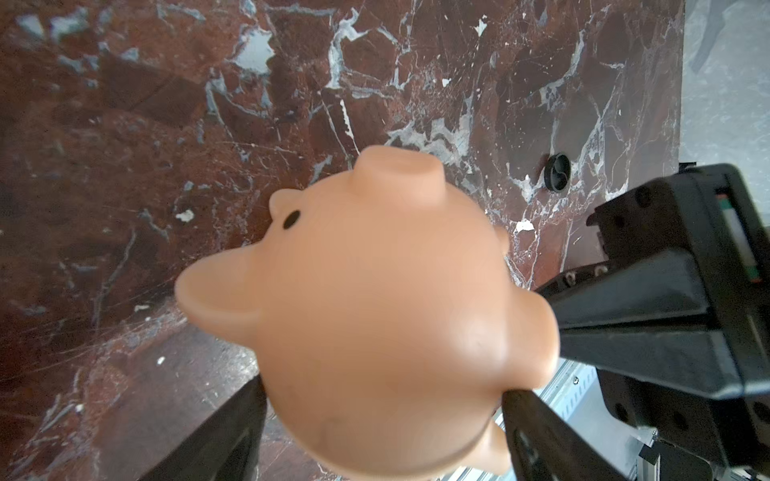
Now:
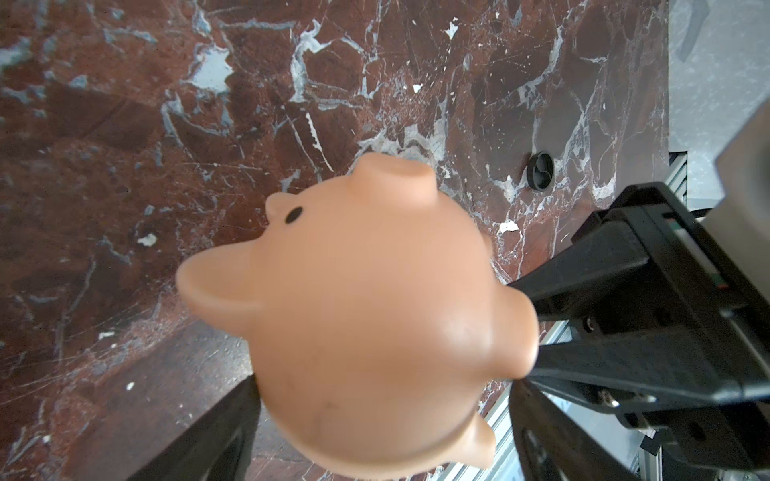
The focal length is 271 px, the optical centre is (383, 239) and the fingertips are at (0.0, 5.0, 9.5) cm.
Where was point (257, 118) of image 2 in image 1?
[294, 102]
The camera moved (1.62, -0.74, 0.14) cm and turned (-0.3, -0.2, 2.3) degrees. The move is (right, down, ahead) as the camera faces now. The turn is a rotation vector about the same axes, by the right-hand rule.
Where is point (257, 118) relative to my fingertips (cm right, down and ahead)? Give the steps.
Same point in image 1: (294, 102)
Lens distortion: small
Corrected for the turn = (294, 102) rotated by (0.3, 0.2, -2.3) degrees = (289, 104)
Shift in x = 289 − 257 = 32 px
Pixels from centre = 289 − 383 = -94 px
Depth = (focal length × move right − pixels from centre × move ahead) / shift = (271 × 1.62 − (-94) × 0.14) / 32 = (439.02 − (-13.16)) / 32 = 452.18 / 32 = 14.1 cm
Right of the camera ≈ -6.6 cm
Down from the camera ≈ -5.9 cm
Offset = (right, down, depth) − fingertips = (-6.6, -5.9, 14.1) − (0.0, 5.0, 9.5) = (-6.6, -10.9, 4.6) cm
Between the fingers? no
